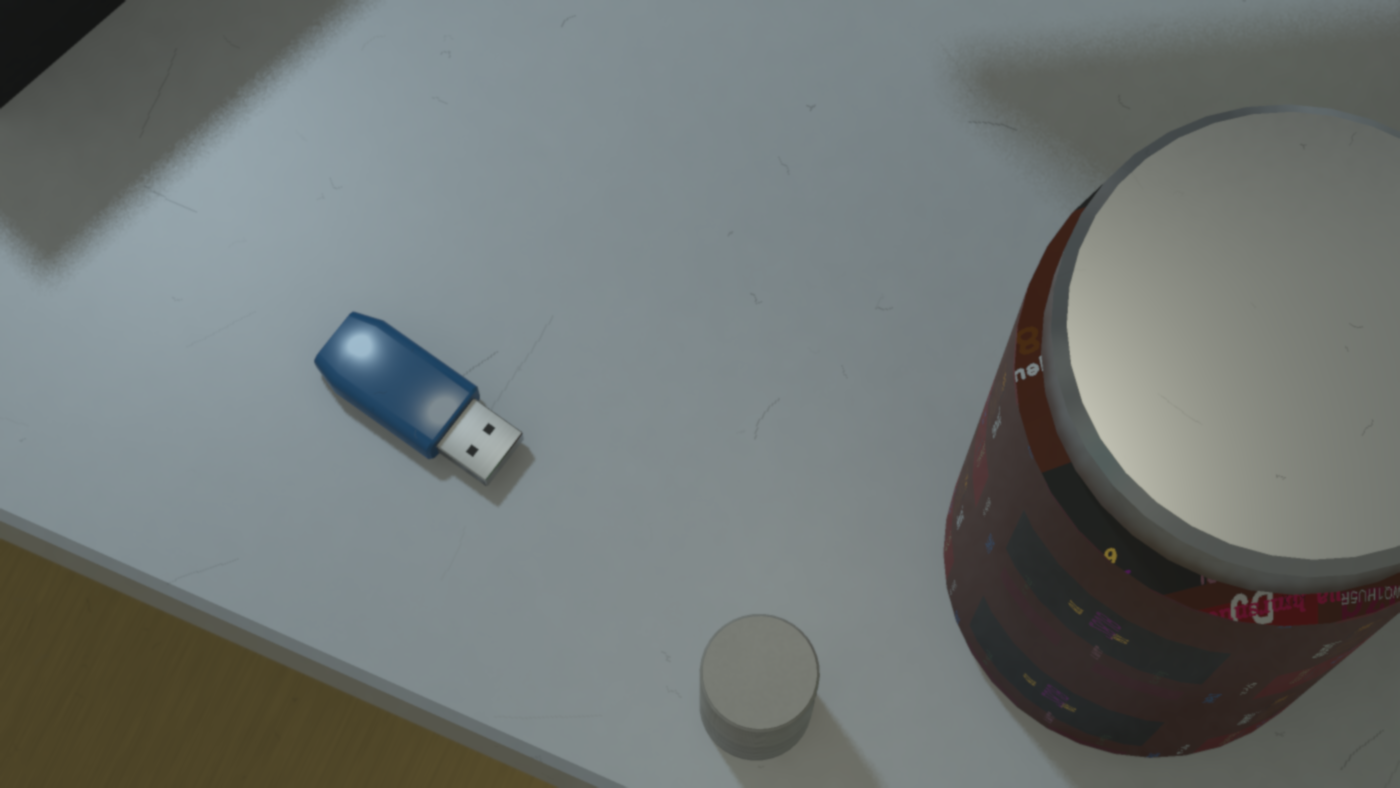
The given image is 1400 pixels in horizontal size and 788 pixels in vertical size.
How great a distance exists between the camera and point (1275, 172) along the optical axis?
38.3cm

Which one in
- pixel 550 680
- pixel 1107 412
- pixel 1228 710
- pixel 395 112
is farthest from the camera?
pixel 395 112

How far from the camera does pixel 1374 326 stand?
37.6 cm

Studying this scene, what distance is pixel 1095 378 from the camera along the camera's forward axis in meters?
0.374

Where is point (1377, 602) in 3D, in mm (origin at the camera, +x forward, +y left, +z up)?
(384, -97, -30)

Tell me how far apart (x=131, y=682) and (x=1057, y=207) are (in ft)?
3.057

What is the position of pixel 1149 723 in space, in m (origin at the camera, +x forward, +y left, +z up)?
(0.464, -0.078, -0.057)

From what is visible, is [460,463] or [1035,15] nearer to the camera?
[460,463]

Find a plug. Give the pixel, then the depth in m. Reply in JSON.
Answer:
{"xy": [416, 396], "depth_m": 0.513}

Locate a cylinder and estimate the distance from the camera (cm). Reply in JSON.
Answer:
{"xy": [758, 686], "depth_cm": 47.3}

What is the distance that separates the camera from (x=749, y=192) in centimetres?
53.5

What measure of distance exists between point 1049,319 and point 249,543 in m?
0.194

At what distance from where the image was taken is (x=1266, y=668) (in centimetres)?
41.5

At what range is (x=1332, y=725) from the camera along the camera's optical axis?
1.654 feet

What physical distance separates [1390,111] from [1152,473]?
19.9 cm

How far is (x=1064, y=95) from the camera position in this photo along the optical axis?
54.1 centimetres

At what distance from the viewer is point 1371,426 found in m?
0.372

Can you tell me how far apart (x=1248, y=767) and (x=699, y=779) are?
10.3 cm

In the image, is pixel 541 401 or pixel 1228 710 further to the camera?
pixel 541 401
